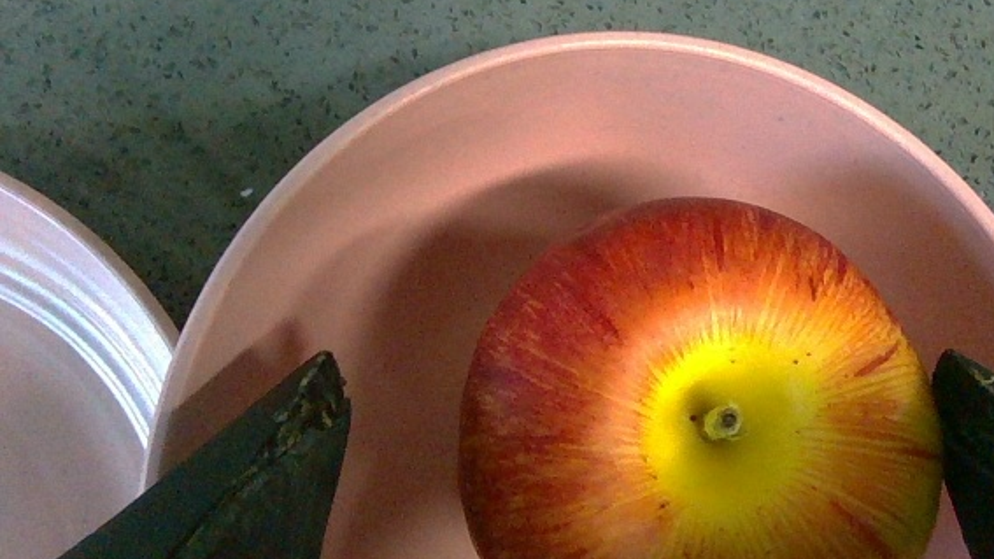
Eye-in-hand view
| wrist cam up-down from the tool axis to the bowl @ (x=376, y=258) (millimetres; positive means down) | -1 |
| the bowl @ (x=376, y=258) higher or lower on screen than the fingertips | higher |
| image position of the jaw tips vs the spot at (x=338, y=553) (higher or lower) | higher |
